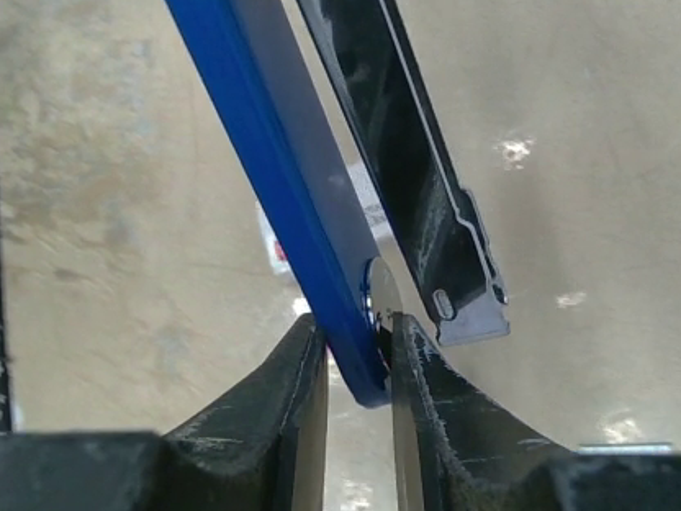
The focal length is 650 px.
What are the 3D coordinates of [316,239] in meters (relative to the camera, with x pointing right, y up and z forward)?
(-0.004, 0.003, 0.123)

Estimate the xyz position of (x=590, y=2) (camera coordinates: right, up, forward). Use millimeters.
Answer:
(96, 97, 242)

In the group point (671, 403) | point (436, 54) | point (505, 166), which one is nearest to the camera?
point (671, 403)

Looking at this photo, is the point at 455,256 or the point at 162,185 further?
the point at 162,185

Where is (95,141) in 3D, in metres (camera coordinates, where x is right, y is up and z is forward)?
(-0.107, 0.050, 0.284)

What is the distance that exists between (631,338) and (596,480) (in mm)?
190

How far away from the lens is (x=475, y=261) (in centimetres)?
14.0

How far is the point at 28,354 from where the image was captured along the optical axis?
26.2 cm

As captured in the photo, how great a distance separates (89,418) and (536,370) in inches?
6.50

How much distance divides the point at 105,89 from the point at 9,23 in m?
0.076

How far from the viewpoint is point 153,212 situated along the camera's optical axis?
0.871 ft

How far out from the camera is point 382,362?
14.0 cm

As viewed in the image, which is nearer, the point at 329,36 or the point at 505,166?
the point at 329,36

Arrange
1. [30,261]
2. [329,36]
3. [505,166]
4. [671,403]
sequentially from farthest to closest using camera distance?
[30,261]
[505,166]
[671,403]
[329,36]

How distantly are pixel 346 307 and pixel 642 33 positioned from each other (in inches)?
6.98

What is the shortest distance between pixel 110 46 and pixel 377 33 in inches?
8.50

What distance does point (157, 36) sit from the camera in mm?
292

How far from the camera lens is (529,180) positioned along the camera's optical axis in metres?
0.228

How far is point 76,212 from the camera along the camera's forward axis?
0.276 meters

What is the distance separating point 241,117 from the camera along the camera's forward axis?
11.1 cm

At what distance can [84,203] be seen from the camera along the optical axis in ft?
0.906

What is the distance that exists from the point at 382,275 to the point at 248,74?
0.210 ft

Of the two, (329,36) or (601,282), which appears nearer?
(329,36)
